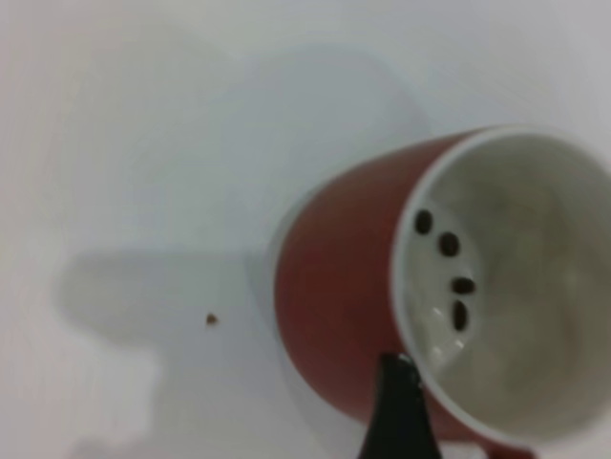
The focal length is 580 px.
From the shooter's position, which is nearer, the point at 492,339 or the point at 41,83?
the point at 41,83

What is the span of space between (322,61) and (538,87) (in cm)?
10.8

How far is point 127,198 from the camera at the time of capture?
0.20 meters

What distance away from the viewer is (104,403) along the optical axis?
0.20 m

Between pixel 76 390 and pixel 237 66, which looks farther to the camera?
pixel 237 66

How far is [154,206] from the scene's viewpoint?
20.6cm

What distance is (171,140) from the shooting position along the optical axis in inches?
8.27

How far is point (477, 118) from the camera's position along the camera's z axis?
0.843 feet

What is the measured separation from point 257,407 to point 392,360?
0.11 m

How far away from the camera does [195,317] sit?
0.21 m

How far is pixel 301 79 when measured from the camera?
9.04 inches

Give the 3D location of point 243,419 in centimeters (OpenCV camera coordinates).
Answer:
(-2.0, 6.7, 21.2)

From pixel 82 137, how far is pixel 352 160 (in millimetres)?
101

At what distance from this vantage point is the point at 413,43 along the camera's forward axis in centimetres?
24.9

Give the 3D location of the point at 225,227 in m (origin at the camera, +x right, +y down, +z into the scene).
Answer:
(-0.028, -0.003, 0.214)

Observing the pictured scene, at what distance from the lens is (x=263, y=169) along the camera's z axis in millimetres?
221

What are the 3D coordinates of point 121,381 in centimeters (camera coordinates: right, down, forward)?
(-6.1, 5.0, 19.8)

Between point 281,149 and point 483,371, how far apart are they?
11.2 cm

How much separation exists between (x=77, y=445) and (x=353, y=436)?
9.9cm

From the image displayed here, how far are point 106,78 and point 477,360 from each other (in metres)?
0.17
